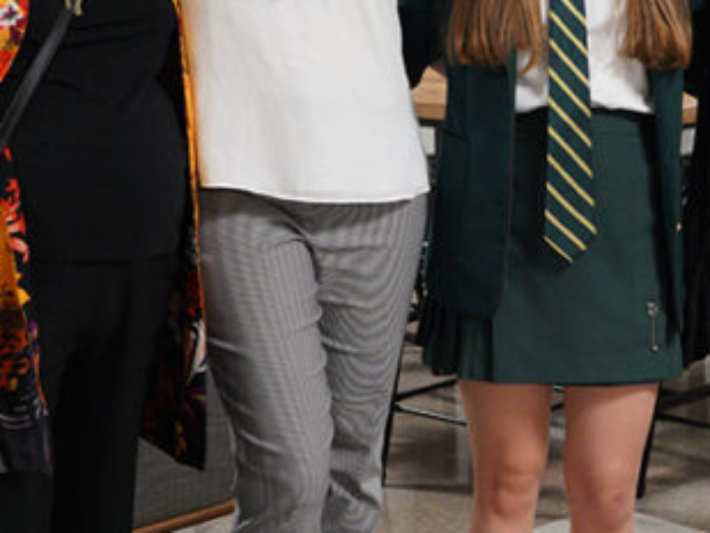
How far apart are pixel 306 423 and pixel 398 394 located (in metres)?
2.13

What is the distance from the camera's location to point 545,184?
7.08 feet

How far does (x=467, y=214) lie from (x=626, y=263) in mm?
221

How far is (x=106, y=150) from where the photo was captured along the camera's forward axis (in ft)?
6.13

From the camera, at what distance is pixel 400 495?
12.1ft

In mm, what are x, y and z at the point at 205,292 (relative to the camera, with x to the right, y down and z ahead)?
(-183, 32, 2089)

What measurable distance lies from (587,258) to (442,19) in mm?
371

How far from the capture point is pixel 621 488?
231 cm

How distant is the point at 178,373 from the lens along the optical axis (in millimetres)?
2098

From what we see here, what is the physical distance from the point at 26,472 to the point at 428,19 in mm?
802

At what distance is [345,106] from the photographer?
2037mm

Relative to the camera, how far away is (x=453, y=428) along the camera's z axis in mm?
4199

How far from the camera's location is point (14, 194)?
181 cm

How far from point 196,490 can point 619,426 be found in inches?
43.5

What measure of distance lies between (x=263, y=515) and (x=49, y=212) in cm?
55

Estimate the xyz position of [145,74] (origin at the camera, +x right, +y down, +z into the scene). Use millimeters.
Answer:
(-238, -220, 1915)

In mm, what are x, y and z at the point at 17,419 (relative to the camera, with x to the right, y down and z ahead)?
(-364, 164, 1849)

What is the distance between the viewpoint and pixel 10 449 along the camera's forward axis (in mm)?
1849
